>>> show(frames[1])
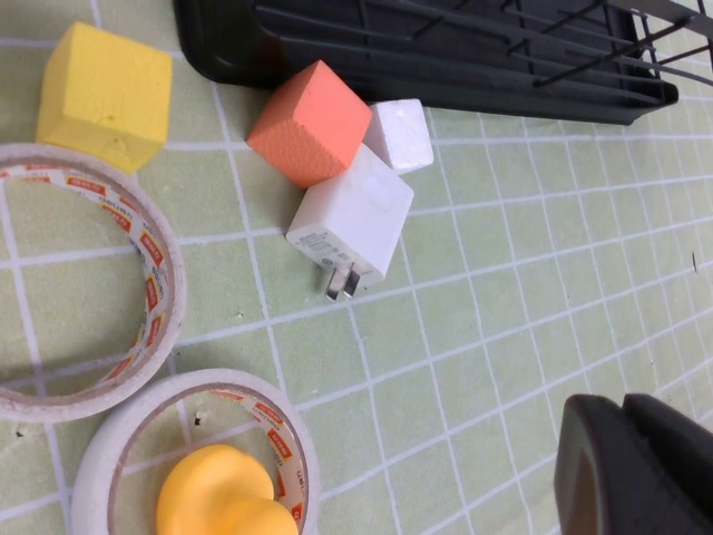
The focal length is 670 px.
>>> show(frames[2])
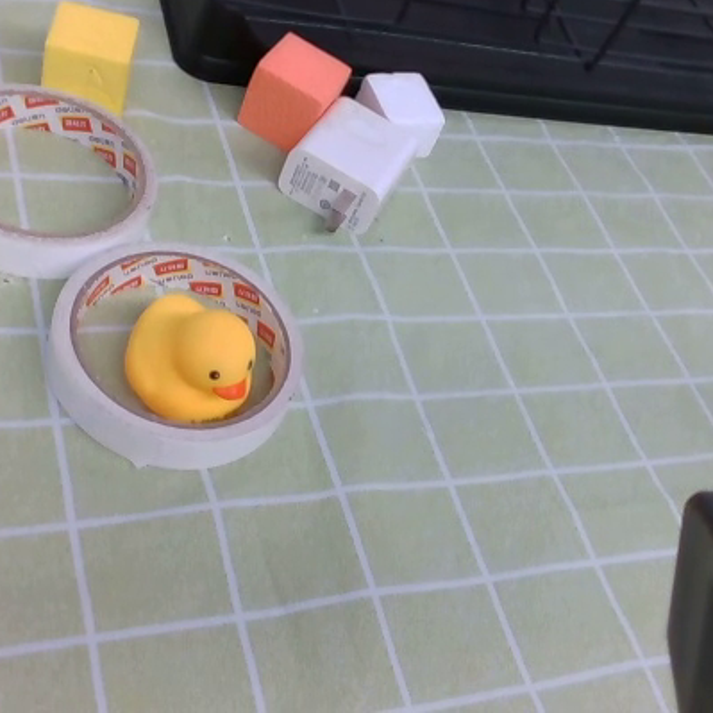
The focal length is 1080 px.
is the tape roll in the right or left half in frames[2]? Left.
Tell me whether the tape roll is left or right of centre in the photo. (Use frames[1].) Left.
